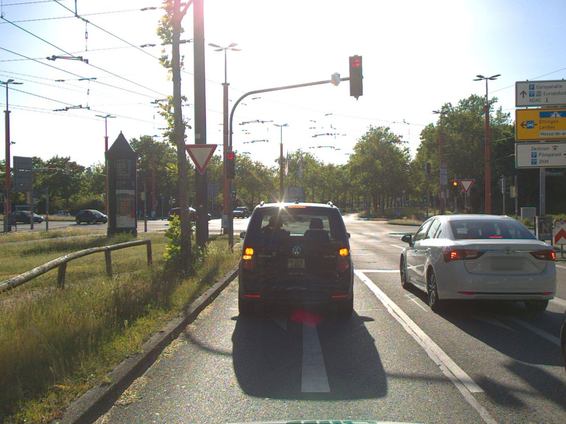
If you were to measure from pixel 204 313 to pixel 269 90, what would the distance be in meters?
10.6

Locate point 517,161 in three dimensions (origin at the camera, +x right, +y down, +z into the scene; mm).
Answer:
(9247, -1885, 22206)

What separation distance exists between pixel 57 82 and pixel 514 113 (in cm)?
1784

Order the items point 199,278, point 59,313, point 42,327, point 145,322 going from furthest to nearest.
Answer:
point 199,278
point 145,322
point 59,313
point 42,327

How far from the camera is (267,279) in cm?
795

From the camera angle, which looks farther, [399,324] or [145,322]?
[399,324]

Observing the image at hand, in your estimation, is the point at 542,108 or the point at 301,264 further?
the point at 542,108

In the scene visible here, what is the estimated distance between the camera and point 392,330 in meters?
7.41

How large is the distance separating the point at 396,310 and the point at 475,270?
138cm

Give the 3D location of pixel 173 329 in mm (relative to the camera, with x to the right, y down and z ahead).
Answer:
(-1283, 1326, 6781)

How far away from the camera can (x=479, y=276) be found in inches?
316

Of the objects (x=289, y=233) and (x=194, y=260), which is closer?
(x=289, y=233)

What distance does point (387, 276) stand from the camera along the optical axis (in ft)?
44.0

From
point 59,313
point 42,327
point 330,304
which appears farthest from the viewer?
point 330,304

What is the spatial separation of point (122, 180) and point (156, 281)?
21.1 m

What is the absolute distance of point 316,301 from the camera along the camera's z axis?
8198mm

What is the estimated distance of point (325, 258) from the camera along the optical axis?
26.0 feet

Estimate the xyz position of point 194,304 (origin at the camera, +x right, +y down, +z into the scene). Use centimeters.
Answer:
(-131, 130, 846)

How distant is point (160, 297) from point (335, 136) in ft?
94.3

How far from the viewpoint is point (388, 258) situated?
18514 mm

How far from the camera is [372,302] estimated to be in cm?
960

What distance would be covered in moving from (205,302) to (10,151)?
48.4 meters

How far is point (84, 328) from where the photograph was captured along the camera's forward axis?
20.2ft
